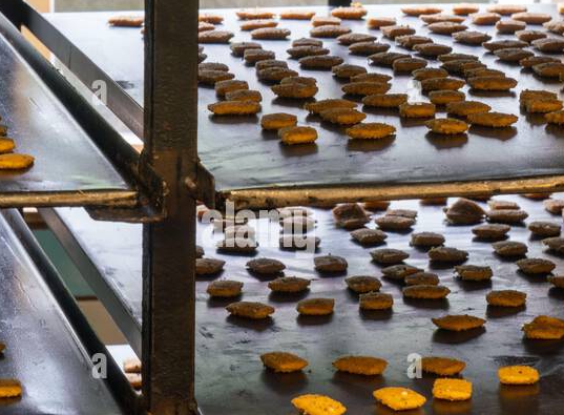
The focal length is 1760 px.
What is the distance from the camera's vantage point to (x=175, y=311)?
2.74 meters

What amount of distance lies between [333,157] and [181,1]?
1.27ft

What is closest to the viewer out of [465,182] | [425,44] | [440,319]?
[465,182]

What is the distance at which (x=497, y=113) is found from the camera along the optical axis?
3.03m

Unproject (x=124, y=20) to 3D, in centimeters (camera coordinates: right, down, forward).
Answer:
(-36, -42, 401)

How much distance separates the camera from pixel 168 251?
272 centimetres

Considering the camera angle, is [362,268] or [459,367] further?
[362,268]

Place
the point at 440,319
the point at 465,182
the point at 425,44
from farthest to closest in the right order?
1. the point at 425,44
2. the point at 440,319
3. the point at 465,182

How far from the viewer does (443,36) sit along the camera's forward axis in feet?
13.2

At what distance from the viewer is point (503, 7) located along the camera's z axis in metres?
4.37

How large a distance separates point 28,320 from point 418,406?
841mm

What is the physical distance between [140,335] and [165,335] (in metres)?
0.23

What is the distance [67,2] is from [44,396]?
3374 mm

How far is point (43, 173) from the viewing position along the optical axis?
8.98 ft

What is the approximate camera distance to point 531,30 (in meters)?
4.07

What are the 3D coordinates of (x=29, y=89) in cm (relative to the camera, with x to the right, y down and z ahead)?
(-50, -23, 349)

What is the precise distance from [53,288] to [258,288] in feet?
1.33

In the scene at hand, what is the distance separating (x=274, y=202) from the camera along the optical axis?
2.58 m

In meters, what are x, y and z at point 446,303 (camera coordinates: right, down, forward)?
(0.31, 0.18, 3.37)

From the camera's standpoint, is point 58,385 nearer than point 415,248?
Yes

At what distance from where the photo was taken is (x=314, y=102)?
10.5 ft

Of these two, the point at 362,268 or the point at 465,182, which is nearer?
the point at 465,182

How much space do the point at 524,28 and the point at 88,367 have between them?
5.13ft
